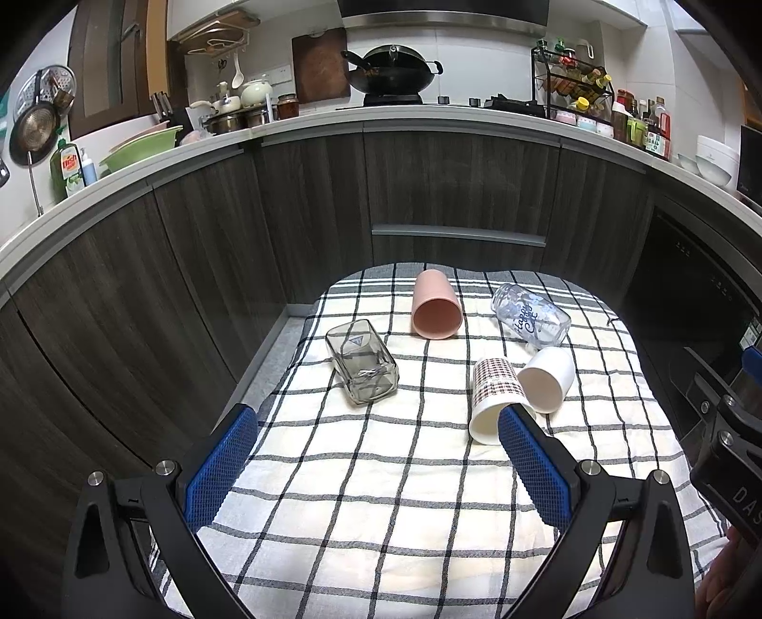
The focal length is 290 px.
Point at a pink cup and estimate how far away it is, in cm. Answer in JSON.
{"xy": [437, 314], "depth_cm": 44.8}
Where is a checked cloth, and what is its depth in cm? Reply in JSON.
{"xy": [369, 510], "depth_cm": 24.9}
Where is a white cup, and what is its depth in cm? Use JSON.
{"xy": [546, 379], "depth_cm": 29.4}
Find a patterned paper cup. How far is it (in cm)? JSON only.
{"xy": [496, 385], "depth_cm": 28.8}
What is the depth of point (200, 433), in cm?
67.9
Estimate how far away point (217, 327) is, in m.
0.769
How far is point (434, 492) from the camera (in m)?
0.260
